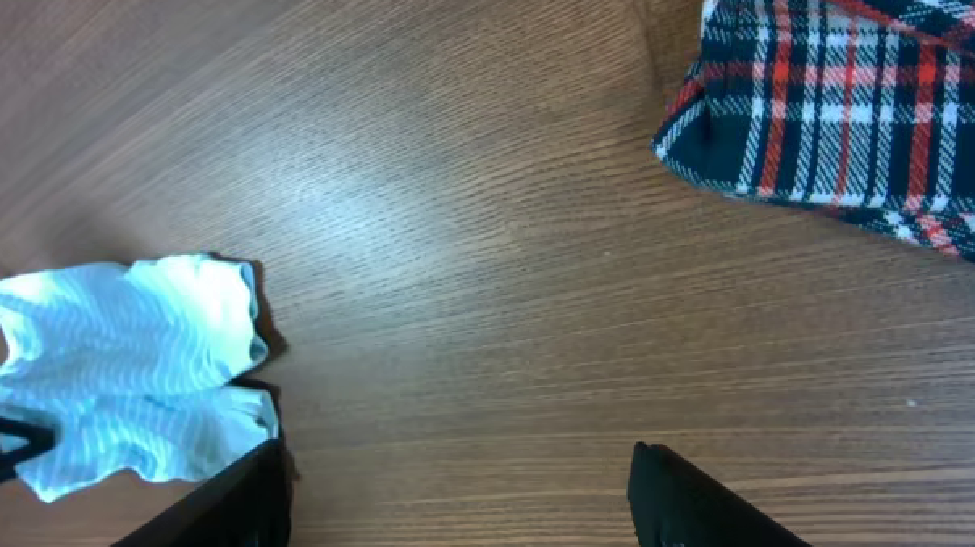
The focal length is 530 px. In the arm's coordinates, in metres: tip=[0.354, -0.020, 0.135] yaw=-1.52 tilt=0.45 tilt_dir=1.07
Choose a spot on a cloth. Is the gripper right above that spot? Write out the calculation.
Cloth: at (131, 339)
Where the gripper would land: (602, 294)
Gap right in the picture ≈ -0.297 m
Gap up in the picture ≈ -0.059 m
Picture right, in the arm's axes = (cos(yaw), sin(yaw)) = (cos(-1.52), sin(-1.52)) = (0.051, -0.999)
Picture up, in the arm's axes = (-sin(yaw), cos(yaw)) = (0.999, 0.051)
Move = gap right * picture right + gap up * picture up = -0.297 * (0.051, -0.999) + (-0.059) * (0.999, 0.051) = (-0.074, 0.294) m
New position = tip + move = (0.354, -0.020) + (-0.074, 0.294) = (0.280, 0.274) m
Length of the move = sqrt((-0.074)^2 + 0.294^2) = 0.303 m
Lined up (within 0.02 m)? 0.303 >= 0.02, so no
